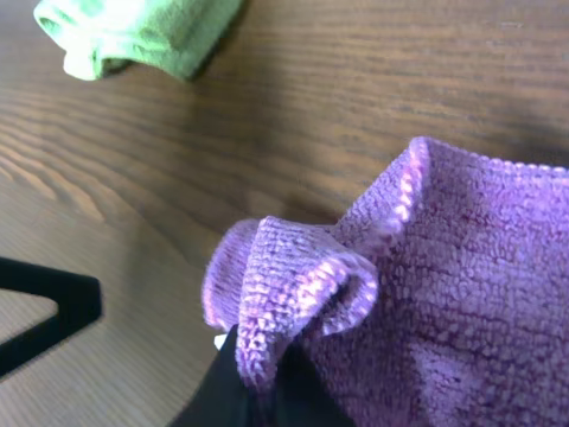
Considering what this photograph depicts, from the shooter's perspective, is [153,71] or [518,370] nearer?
[518,370]

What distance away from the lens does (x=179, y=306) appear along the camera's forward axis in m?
0.192

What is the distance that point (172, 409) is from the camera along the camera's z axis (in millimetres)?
178

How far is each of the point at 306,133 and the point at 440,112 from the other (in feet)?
0.193

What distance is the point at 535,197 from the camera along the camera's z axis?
0.130 metres

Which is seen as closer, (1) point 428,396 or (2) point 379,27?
(1) point 428,396

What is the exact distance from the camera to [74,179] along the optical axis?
0.266 m

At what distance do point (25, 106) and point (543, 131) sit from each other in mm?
390

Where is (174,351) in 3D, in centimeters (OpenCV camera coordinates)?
(-5.4, 6.8, 18.6)

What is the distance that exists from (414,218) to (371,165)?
1.57 inches

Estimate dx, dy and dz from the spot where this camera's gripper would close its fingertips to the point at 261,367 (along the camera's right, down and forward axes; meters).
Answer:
(0.003, -0.006, -0.024)

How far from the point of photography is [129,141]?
248 millimetres

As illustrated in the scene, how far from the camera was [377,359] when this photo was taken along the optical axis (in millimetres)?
124

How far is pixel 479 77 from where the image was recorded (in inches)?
6.16

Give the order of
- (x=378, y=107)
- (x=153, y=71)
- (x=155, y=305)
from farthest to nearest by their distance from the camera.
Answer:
(x=153, y=71) > (x=155, y=305) > (x=378, y=107)

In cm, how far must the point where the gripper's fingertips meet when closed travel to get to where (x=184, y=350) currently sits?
10.3

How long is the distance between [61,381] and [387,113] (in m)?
0.232

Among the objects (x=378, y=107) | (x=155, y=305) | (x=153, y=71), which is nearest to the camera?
(x=378, y=107)

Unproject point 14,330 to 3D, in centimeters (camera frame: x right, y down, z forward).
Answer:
(-18.7, 8.1, 25.1)

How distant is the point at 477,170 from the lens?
5.38 inches

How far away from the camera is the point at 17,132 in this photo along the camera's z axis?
0.329 metres

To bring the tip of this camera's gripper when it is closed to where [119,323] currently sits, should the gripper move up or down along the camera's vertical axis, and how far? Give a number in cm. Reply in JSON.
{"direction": "down", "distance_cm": 2.7}

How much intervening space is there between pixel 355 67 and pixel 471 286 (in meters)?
0.112

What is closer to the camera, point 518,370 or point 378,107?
point 518,370

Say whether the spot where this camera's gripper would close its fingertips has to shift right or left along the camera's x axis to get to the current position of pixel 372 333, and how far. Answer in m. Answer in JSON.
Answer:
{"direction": "right", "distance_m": 0.036}

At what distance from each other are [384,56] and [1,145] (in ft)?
1.136

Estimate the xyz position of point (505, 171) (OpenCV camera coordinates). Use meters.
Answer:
(0.074, -0.014, 0.135)
